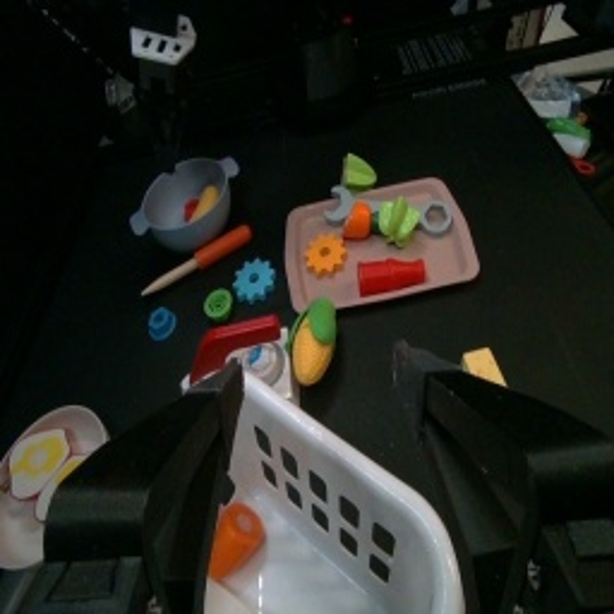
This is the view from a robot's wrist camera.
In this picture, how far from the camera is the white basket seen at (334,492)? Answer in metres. Depth: 0.253 m.
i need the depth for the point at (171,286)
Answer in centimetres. Depth: 51.6 cm.
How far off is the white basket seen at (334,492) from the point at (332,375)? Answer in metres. Approximately 0.161 m.
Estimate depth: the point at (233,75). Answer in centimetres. Close to 74.5 cm.
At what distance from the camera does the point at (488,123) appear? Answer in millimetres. It's about 599 mm away.
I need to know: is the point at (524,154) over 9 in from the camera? yes
